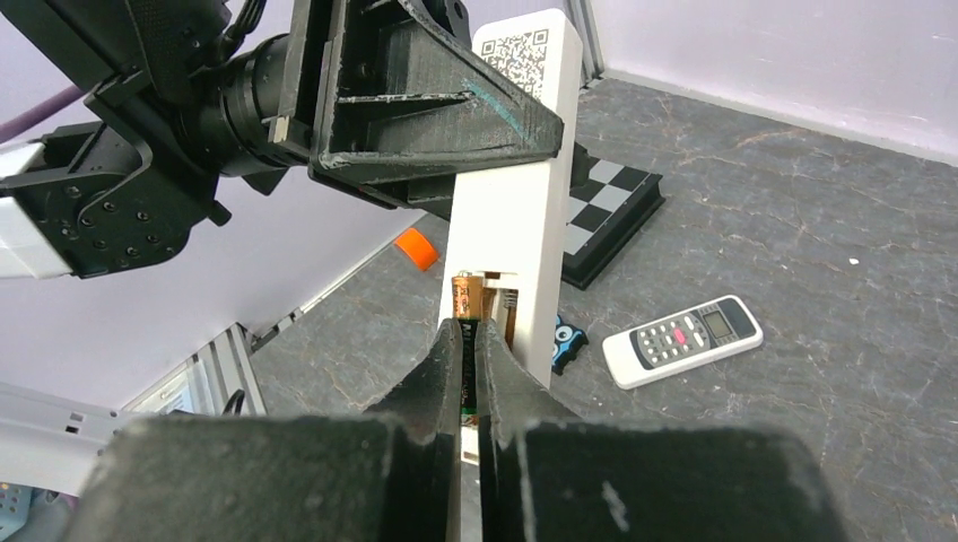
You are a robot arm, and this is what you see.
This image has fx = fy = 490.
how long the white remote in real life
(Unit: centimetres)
13.3
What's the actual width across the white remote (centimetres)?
5.3
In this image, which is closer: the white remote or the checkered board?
white remote
